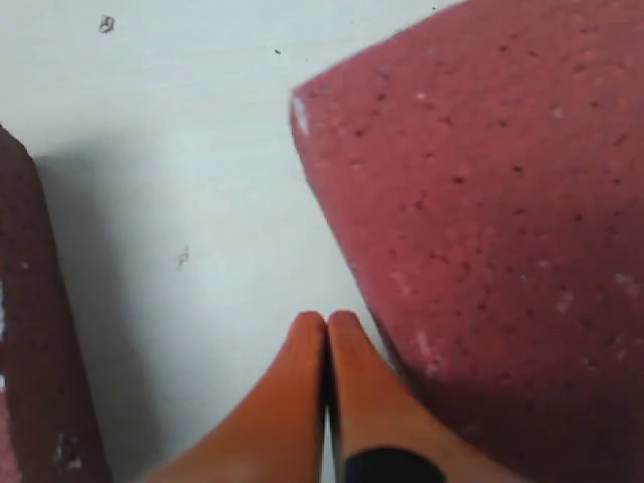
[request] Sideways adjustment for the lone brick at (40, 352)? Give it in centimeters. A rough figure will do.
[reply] 7 centimeters left
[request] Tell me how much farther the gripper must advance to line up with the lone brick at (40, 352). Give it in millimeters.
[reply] 8 millimeters
